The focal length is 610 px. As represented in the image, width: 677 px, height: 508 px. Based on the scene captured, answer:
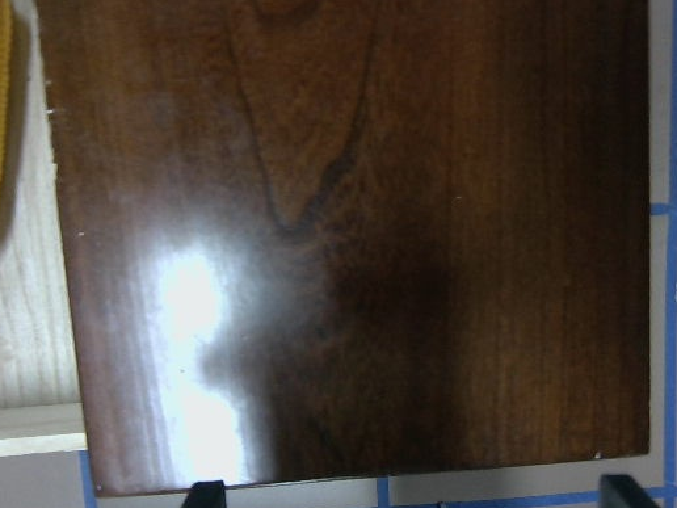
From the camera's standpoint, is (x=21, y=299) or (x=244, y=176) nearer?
(x=244, y=176)

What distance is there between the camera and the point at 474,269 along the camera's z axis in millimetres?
267

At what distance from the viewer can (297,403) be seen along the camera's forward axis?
0.902ft

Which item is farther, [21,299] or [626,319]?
[21,299]

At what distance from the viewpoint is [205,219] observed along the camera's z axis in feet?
0.876

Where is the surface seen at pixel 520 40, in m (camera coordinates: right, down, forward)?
(0.077, -0.090, 0.257)

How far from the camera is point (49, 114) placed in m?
0.263

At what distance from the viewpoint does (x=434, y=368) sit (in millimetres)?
272

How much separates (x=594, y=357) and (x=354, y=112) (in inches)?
6.04

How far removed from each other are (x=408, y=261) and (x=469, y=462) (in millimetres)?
98

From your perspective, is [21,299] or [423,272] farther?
[21,299]

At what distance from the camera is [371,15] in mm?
258

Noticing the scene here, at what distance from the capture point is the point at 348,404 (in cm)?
27.5

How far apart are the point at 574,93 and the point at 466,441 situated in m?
0.161

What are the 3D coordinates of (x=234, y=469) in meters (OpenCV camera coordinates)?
(-0.048, 0.099, 0.278)

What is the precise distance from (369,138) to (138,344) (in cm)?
13.6

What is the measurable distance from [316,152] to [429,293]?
7.9cm

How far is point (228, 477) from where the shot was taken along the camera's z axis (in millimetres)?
279

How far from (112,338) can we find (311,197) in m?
0.108

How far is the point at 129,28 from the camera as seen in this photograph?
0.852 ft

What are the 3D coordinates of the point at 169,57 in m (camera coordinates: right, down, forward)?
(-0.071, -0.082, 0.261)
